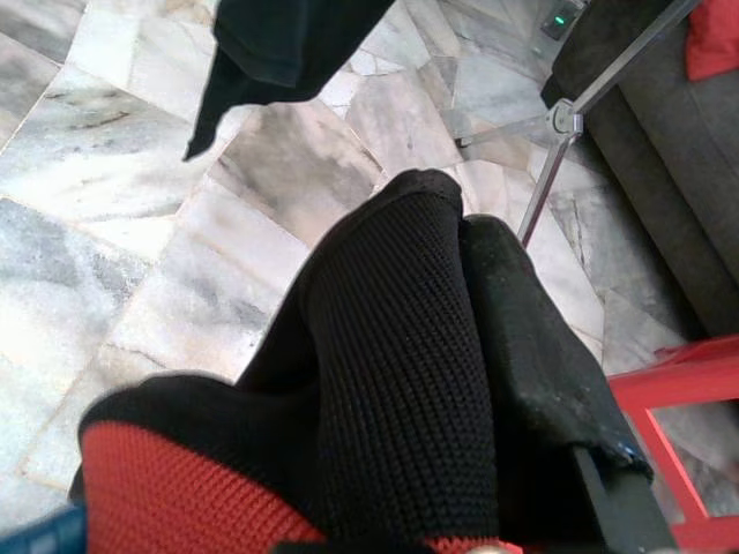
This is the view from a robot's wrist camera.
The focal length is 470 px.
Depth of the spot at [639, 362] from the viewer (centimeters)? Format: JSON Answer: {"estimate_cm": 108.5}
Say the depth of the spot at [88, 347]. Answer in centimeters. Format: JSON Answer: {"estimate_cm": 71.6}
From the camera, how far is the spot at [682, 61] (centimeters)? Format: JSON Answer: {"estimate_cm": 100.7}
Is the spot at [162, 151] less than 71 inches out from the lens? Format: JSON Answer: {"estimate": true}
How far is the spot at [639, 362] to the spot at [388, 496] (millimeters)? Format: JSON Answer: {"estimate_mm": 1211}
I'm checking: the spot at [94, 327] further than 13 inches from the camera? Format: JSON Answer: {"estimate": true}
